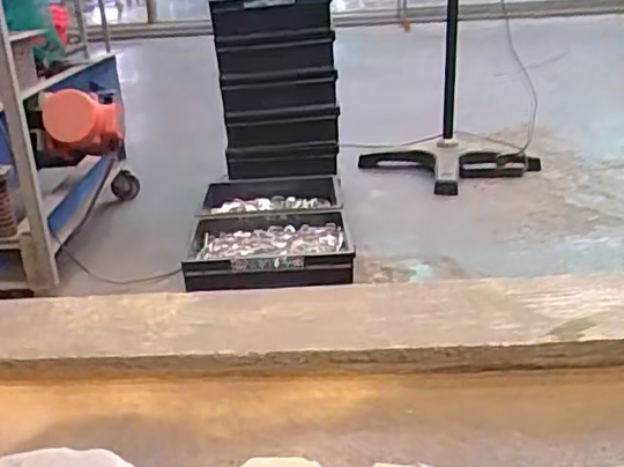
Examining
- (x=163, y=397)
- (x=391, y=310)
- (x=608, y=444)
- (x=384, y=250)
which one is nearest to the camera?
(x=608, y=444)

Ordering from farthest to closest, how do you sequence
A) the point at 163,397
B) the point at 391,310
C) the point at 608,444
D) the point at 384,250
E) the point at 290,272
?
the point at 384,250 > the point at 290,272 > the point at 391,310 > the point at 163,397 > the point at 608,444

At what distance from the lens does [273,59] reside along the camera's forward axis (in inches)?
77.31

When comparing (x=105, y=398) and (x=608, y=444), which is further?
(x=105, y=398)

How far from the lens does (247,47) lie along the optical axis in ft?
6.338

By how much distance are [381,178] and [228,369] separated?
146.4 cm

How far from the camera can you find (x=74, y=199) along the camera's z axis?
6.041ft

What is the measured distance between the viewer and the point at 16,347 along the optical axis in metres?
1.119

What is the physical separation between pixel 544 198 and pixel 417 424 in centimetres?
140.5

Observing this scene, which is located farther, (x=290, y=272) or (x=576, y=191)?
(x=576, y=191)

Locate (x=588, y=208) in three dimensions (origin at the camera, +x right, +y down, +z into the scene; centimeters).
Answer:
(81.6, -7.4, 212.7)

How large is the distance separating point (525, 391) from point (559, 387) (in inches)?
1.96

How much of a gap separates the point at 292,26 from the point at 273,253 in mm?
794

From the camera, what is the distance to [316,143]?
204.8 cm

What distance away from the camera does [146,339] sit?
1.119 m

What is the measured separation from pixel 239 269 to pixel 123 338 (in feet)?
0.928

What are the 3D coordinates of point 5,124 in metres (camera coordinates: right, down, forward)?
(-0.631, -0.225, 1.405)

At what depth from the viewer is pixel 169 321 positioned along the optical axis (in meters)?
1.174

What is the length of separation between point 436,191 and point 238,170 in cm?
65.7

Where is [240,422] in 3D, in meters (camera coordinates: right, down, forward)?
(-0.102, 0.270, 0.998)

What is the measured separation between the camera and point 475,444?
0.963 meters

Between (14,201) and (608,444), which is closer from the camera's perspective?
(608,444)

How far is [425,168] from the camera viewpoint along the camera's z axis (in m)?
2.431
